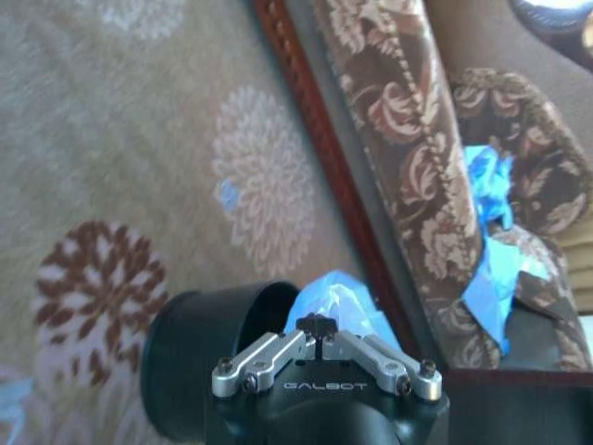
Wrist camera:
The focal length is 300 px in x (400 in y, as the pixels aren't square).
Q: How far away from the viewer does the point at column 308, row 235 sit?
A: 1038 mm
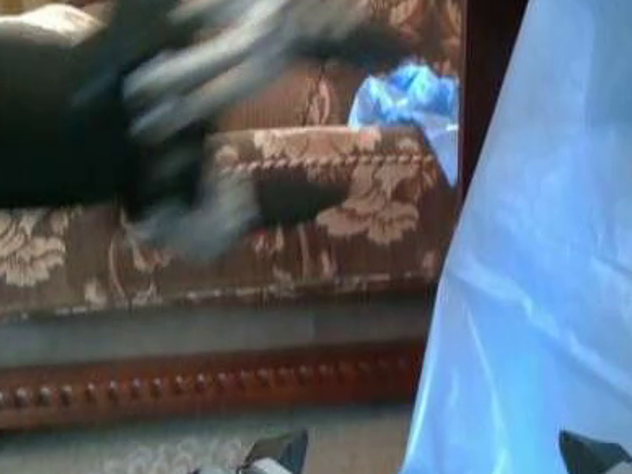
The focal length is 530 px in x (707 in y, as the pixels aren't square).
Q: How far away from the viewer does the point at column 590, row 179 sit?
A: 281 mm
